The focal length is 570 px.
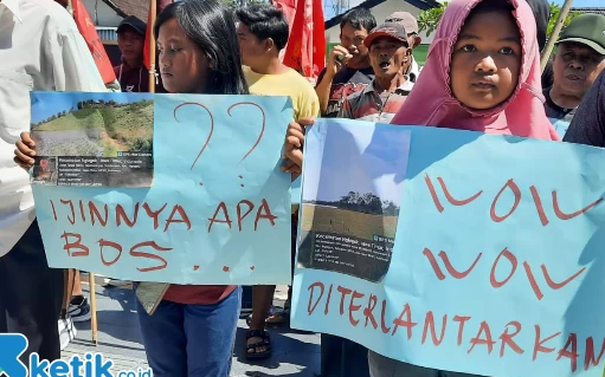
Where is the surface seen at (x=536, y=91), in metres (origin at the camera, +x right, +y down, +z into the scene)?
(0.60, -0.25, 1.47)

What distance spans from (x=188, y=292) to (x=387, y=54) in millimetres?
1688

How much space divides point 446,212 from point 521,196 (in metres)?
0.18

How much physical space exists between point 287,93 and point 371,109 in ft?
1.41

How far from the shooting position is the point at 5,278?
2.01 meters

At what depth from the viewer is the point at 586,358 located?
1.34m

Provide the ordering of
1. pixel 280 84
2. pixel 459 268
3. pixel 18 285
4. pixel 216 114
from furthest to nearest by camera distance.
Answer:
pixel 280 84 → pixel 18 285 → pixel 216 114 → pixel 459 268

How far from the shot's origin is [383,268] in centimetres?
142

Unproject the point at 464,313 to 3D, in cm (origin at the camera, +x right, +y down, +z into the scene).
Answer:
(40, 31, 140)

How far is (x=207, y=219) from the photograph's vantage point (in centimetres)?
170

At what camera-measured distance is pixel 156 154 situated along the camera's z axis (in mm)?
1704

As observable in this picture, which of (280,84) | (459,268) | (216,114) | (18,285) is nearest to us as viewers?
(459,268)

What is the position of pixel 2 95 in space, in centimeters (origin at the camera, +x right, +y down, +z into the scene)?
(-98, -30, 187)

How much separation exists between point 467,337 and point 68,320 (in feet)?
8.67

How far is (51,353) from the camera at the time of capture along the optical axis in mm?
2172

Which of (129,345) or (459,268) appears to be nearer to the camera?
(459,268)

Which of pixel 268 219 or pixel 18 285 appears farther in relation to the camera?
pixel 18 285

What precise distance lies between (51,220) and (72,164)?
0.20 meters

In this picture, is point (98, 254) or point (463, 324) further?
point (98, 254)

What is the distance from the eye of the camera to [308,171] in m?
1.50

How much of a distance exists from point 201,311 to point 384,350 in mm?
681

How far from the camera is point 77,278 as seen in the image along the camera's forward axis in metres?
3.83

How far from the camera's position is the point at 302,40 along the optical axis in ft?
13.8
